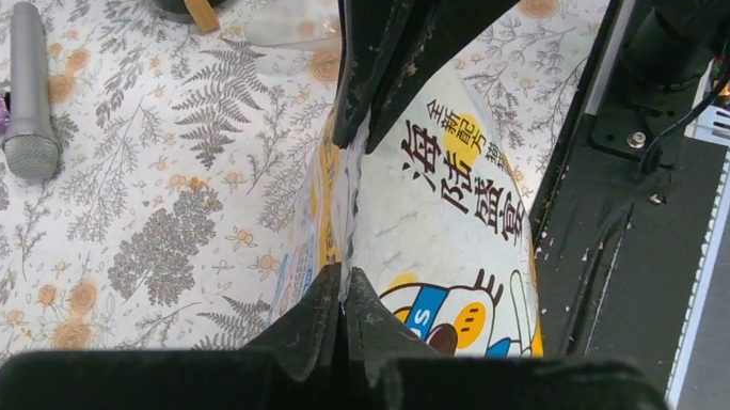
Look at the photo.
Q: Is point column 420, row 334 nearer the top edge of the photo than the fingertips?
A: Nope
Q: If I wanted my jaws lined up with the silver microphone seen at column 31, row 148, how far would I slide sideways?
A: Left by 31.3 centimeters
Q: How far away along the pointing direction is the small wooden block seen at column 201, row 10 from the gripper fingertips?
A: 39.4 centimeters
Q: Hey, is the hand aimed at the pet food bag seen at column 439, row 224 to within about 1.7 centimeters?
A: Nope
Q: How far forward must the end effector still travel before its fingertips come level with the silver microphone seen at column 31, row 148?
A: 26.0 centimeters
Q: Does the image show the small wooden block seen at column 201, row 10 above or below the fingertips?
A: Above
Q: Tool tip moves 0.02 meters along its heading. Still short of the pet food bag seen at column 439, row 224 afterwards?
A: Yep
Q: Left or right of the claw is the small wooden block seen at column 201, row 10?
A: Left
